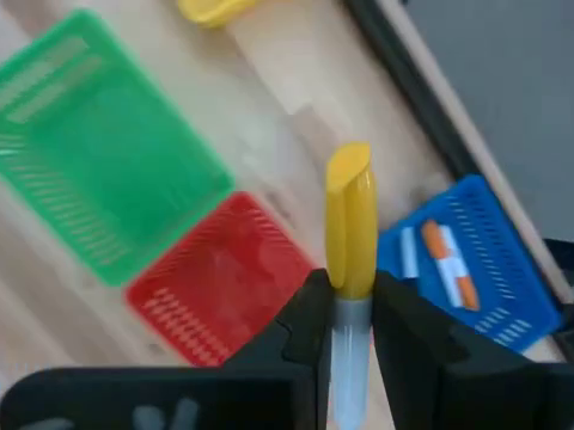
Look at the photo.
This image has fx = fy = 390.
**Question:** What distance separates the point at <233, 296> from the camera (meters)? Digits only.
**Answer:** 0.334

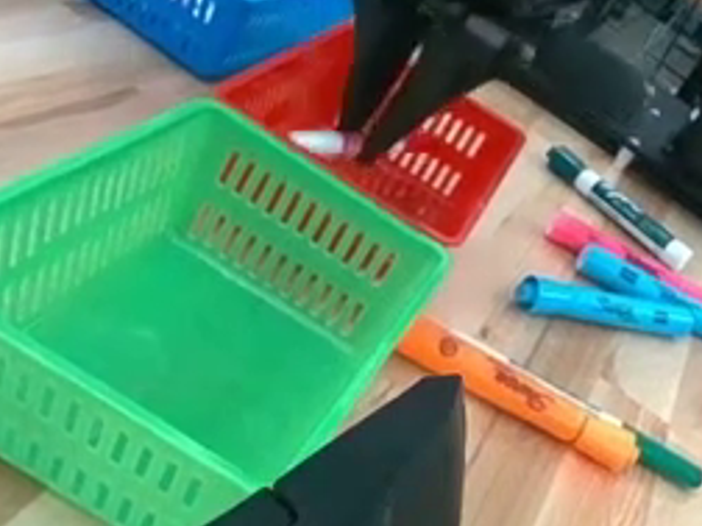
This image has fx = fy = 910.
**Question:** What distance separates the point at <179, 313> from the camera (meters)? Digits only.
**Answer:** 0.349

